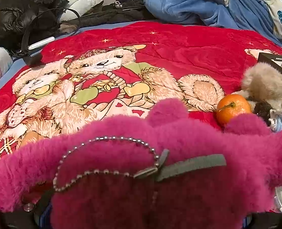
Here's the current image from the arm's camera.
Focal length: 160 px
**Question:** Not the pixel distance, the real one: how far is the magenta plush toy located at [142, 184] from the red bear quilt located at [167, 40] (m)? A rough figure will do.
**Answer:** 0.37 m

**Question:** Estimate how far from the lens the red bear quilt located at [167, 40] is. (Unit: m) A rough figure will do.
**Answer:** 0.35 m

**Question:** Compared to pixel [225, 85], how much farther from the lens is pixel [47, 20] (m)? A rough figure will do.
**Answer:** 0.31 m

